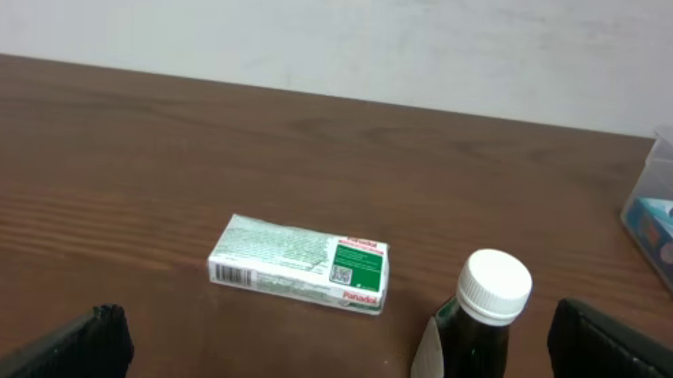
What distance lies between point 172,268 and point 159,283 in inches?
0.65

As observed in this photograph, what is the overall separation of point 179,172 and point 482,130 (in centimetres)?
38.7

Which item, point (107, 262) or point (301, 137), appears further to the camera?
point (301, 137)

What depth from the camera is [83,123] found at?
1.569ft

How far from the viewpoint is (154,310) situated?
0.293 meters

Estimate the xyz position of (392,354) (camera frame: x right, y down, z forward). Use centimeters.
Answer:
(3.6, 10.5, 28.8)

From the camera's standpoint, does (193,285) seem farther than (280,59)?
No

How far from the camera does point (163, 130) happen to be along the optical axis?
488 millimetres

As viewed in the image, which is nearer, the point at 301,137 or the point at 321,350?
the point at 321,350

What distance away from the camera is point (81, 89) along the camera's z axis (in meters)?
0.546

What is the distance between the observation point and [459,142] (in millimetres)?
549

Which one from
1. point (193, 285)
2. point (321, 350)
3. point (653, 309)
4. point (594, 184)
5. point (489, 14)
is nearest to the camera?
point (321, 350)

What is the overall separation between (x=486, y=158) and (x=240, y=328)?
1.171 feet

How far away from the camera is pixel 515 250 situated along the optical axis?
0.391m

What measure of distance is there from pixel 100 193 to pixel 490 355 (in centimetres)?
33.7

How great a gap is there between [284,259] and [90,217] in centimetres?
17.4

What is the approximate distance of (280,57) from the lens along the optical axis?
59.1cm

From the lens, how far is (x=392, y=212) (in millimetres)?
414

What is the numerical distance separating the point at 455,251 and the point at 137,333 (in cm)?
24.9

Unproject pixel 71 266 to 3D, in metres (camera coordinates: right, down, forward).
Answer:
(-0.188, 0.055, 0.313)

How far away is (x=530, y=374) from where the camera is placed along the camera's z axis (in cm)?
29.0

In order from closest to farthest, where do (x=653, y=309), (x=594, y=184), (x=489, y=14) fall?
(x=653, y=309) → (x=594, y=184) → (x=489, y=14)

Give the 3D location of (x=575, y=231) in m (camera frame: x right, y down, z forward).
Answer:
(0.228, 0.040, 0.426)
